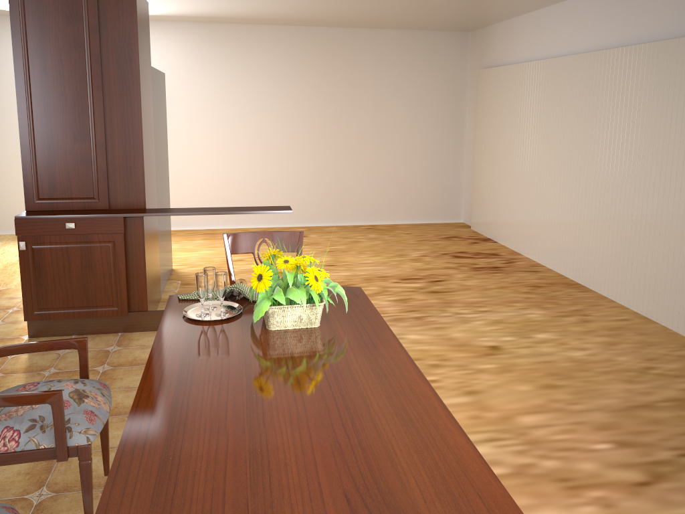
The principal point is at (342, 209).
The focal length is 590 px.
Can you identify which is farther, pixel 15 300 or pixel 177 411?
pixel 15 300

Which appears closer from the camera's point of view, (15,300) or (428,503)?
(428,503)

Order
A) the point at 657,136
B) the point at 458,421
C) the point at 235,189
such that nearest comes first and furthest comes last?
the point at 458,421 < the point at 657,136 < the point at 235,189

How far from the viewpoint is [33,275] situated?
3.66m

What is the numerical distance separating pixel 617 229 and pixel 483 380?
206 centimetres

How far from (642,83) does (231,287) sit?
3.54 meters

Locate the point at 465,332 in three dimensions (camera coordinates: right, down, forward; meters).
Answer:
(0.82, 0.82, 3.94)

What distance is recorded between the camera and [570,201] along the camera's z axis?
5.21 metres

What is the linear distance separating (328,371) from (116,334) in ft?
8.77

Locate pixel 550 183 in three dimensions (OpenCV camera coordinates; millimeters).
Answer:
(1952, -249, 5540)

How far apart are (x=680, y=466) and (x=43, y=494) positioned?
2.56 meters

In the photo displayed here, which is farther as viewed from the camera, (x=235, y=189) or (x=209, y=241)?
(x=235, y=189)

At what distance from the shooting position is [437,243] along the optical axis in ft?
21.7

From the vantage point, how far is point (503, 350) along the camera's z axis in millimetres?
3661

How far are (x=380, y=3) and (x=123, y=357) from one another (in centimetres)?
385

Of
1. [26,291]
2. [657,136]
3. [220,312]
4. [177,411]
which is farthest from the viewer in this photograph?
[657,136]

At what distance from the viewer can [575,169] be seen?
202 inches

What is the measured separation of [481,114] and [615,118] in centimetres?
253

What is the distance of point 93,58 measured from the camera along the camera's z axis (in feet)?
12.0

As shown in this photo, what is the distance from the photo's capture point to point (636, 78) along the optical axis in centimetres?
434

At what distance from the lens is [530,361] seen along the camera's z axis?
3497mm

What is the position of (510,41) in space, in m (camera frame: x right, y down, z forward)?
(1.83, -1.83, 6.43)

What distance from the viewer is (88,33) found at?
3638mm
